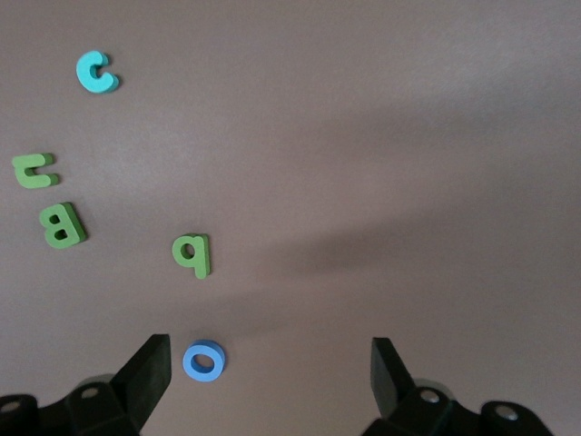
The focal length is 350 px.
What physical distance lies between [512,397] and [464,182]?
182 millimetres

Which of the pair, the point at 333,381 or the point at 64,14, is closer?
the point at 64,14

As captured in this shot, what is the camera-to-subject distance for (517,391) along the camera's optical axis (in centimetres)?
27.9

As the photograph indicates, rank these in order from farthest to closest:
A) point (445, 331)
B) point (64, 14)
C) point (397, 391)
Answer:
1. point (445, 331)
2. point (64, 14)
3. point (397, 391)

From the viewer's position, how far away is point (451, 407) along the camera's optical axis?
0.10 meters

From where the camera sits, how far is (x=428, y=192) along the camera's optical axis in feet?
0.81

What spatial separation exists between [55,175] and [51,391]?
183 millimetres

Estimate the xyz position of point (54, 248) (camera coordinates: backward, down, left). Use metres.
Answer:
(-0.264, 0.020, 0.181)

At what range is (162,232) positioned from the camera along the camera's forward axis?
25.9cm

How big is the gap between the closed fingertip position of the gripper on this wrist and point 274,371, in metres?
0.13

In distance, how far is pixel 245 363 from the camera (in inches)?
11.04

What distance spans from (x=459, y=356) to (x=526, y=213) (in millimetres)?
119

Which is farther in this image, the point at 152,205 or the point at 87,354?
the point at 87,354

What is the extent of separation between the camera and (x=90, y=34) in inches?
9.08

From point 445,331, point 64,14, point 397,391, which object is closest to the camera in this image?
point 397,391

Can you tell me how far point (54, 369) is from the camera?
11.30 inches

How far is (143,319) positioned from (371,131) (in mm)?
222

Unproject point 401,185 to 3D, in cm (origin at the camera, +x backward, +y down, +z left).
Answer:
(-24.6, -2.5, -7.6)

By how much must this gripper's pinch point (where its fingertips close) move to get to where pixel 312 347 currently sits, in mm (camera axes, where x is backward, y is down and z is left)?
(-111, 36, -26)

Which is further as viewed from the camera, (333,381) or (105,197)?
(333,381)

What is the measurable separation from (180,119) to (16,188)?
0.13 m

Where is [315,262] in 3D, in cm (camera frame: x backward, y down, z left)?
(-26.0, 3.0, -1.6)

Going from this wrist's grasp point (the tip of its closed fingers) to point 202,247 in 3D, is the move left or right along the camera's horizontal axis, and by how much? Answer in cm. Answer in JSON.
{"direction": "left", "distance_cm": 5.4}

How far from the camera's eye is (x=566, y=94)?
0.23m

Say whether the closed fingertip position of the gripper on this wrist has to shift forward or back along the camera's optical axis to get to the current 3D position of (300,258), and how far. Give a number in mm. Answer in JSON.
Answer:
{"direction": "forward", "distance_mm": 96}

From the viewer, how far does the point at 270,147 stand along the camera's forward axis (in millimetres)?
243

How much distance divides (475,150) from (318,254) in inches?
5.14
